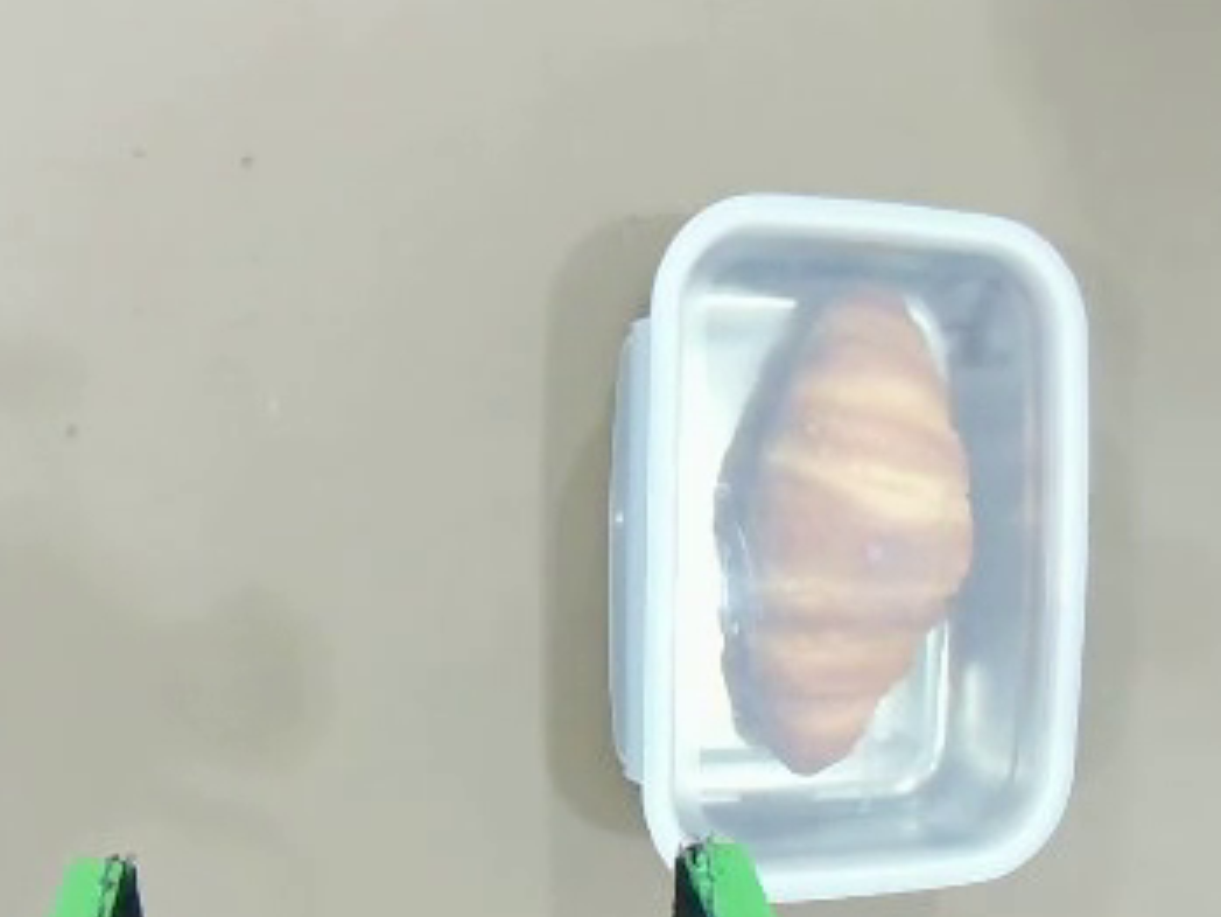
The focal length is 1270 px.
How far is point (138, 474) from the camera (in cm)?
36.3
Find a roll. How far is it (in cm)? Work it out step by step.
Pixel: (844, 526)
Edges: (828, 300), (860, 740)
Apparent span = √((860 - 828)² + (740 - 300)²) = 441 px
Physical span ≈ 13.6 cm
Depth = focal length × physical span / apparent span = 1270 × 13.6 / 441 = 39.2 cm
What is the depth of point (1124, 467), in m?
0.41
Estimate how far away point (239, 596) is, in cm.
37.0
